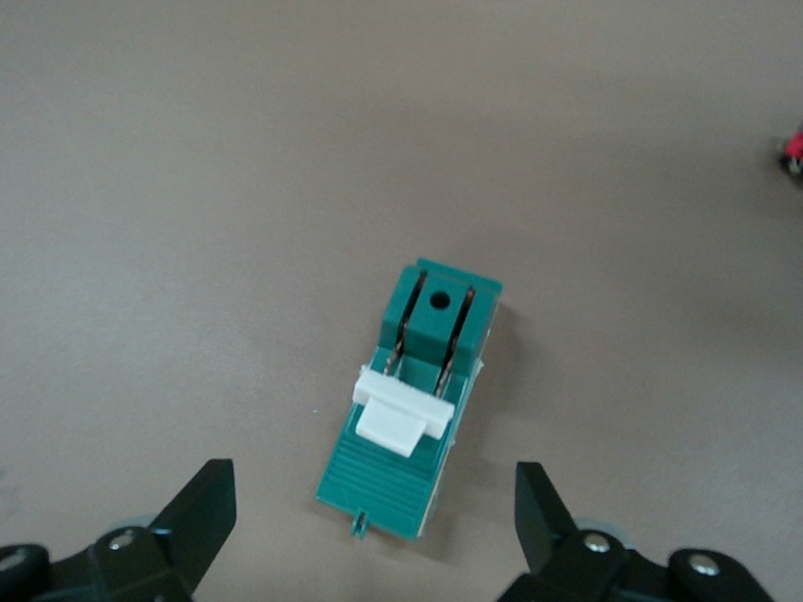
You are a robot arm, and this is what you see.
the depth at the switch? In mm, please. Use a full sentence.
The camera sees the switch at a depth of 209 mm.
Could you tell me how long the switch is in the real world? In mm, please. Use a full sentence.
Based on the photo, the length of the switch is estimated at 117 mm.
